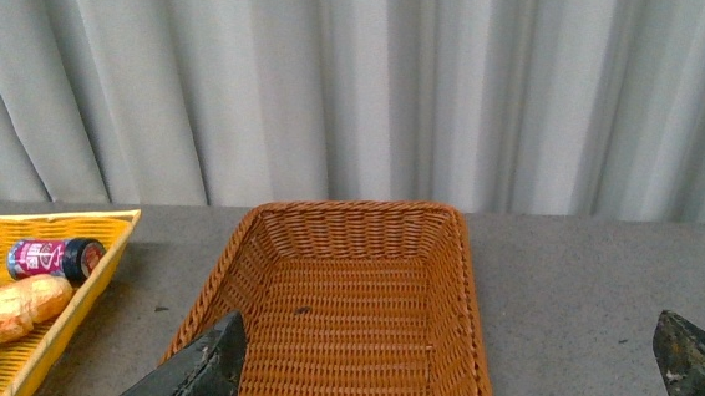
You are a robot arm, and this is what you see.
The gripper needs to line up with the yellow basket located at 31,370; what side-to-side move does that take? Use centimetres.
30.6 cm to the left or so.
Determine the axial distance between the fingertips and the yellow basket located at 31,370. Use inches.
8.0 in or so.
